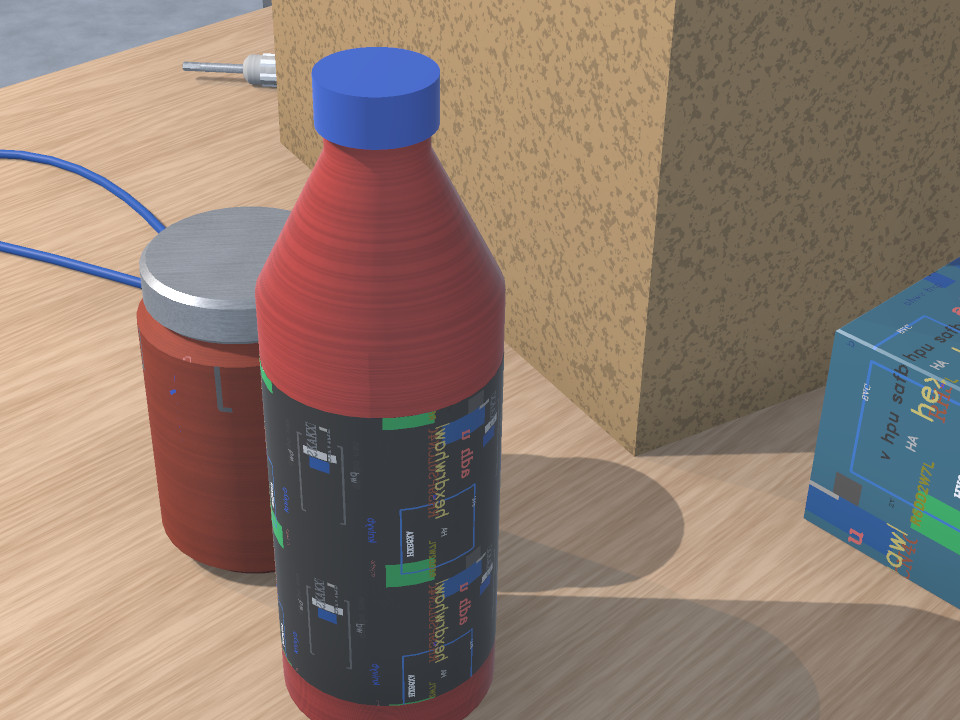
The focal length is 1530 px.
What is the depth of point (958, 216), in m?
0.58
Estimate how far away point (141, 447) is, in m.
0.55
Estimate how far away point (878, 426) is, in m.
0.48
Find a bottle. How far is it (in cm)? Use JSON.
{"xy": [383, 409], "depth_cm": 37.2}
